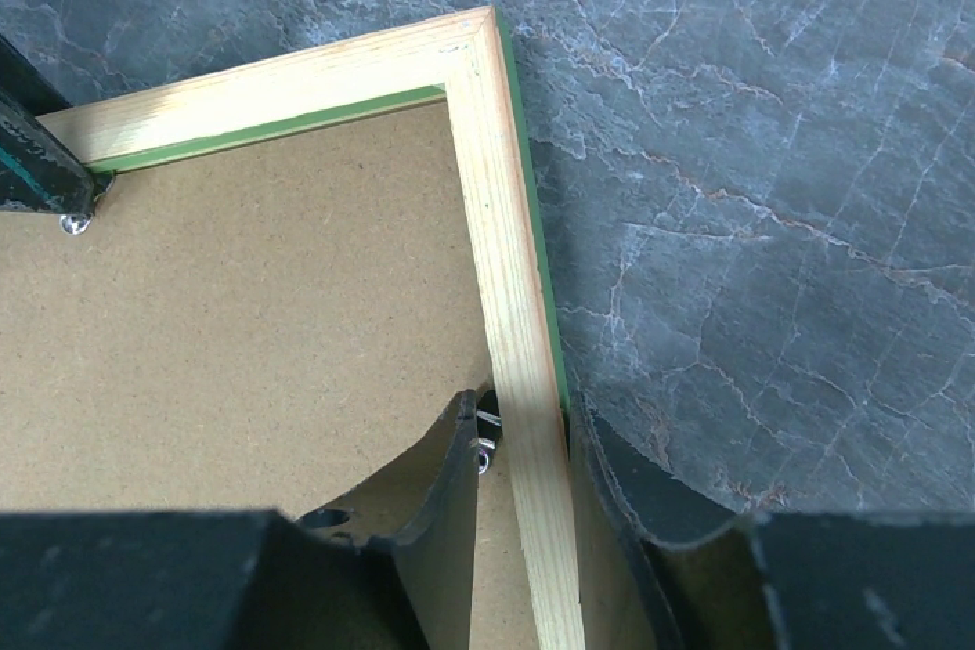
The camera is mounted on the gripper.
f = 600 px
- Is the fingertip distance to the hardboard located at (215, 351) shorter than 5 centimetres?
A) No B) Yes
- A
